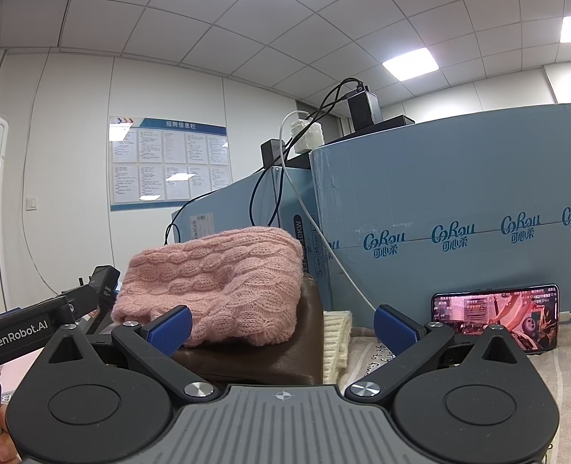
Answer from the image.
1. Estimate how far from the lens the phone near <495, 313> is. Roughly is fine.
Roughly 24 centimetres
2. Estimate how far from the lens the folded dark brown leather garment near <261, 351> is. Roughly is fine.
Roughly 23 centimetres
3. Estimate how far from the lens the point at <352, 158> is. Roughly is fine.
Roughly 35 centimetres
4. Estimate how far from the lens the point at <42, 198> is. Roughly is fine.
Roughly 140 centimetres
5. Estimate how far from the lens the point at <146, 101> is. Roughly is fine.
Roughly 203 centimetres
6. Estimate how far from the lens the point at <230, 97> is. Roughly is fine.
Roughly 268 centimetres
